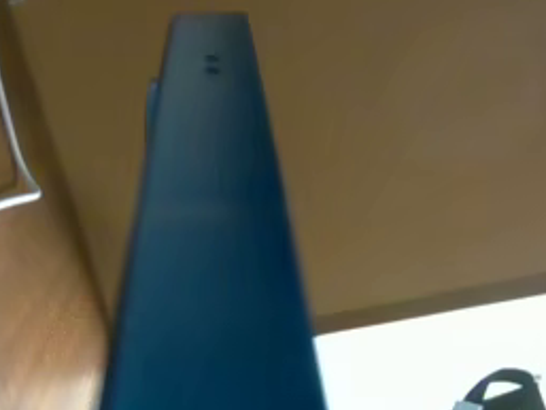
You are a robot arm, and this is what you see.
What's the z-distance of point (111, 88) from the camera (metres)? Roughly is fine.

around 0.94 metres

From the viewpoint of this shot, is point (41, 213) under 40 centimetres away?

no

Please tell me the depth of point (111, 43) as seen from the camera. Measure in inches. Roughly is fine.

around 36 inches

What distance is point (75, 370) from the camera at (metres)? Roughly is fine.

around 0.79 metres

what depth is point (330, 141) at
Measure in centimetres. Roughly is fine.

around 97 centimetres

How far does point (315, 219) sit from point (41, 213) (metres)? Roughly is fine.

around 0.38 metres

